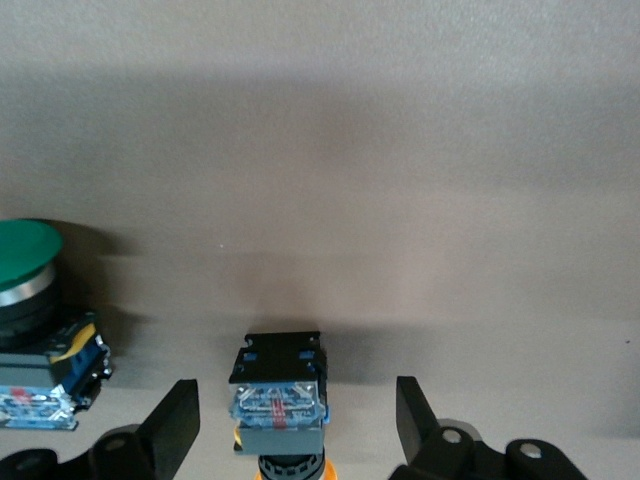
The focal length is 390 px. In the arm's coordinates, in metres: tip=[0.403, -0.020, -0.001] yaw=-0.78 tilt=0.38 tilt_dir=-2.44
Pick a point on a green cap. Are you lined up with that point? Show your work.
Green cap: pixel (30, 244)
Where the gripper would land: (298, 390)
Error right in the image ≈ -0.085 m
Error up in the image ≈ 0.073 m
Image right, in the arm's axes = (cos(yaw), sin(yaw)) = (cos(-0.78), sin(-0.78)) = (0.711, -0.703)
Image up, in the arm's axes = (-sin(yaw), cos(yaw)) = (0.703, 0.711)
Move = error right × image right + error up × image up = -0.085 × (0.711, -0.703) + 0.073 × (0.703, 0.711) = (-0.009, 0.112) m
Target = tip + move = (0.403, -0.020) + (-0.009, 0.112) = (0.394, 0.092) m
Length of the move = √((-0.009)² + 0.112²) = 0.112 m
Lined up (within 0.02 m)? 0.112 ≥ 0.02, so no
